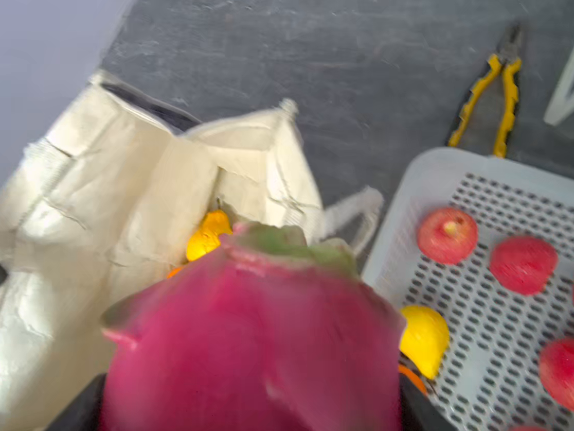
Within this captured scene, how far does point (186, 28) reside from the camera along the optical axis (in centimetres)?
59.8

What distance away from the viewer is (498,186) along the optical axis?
0.358m

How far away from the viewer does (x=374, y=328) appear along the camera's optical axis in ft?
0.283

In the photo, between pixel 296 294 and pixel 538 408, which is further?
pixel 538 408

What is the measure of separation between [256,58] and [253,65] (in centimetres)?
1.1

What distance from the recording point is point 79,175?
275 mm

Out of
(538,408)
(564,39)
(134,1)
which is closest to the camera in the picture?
(538,408)

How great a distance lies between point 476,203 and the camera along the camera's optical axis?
1.294ft

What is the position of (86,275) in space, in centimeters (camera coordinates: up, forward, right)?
(-5.7, 33.6, -20.7)

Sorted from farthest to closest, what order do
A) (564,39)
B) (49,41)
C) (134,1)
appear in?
(134,1), (49,41), (564,39)

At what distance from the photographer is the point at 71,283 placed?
1.049ft

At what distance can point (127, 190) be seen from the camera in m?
0.346

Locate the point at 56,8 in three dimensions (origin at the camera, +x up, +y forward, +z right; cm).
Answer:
(35.0, 56.1, -41.6)

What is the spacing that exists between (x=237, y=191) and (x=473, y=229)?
11.32 inches

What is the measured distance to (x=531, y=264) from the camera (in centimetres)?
36.3

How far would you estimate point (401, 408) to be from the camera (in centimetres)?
9.2

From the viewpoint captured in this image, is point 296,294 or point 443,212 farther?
point 443,212

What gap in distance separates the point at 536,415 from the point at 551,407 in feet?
0.051

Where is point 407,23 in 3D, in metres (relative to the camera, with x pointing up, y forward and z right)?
(0.259, 0.509, 0.170)

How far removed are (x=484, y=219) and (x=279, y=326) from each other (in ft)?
1.296

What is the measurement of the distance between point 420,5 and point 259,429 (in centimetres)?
58.3

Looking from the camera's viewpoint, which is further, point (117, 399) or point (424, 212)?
point (424, 212)

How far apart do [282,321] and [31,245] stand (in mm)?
313
